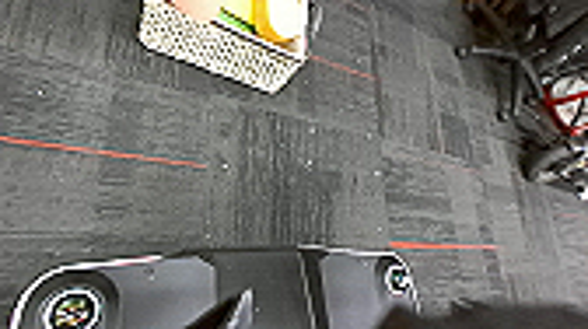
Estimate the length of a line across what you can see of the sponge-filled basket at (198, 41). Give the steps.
True span ≈ 38.3 cm
Endpoints: (142, 26), (297, 69)
Apparent span = √((297 − 142)² + (69 − 26)²) = 161 px
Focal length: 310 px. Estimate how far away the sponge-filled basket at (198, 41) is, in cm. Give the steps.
Distance = focal length × true span / apparent span = 310 × 38.3 / 161 = 73.7 cm
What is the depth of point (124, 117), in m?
0.72
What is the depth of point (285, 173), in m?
0.91
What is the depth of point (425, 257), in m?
1.10
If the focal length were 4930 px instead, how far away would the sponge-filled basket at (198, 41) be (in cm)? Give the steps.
Distance = focal length × true span / apparent span = 4930 × 38.3 / 161 = 1172.8 cm
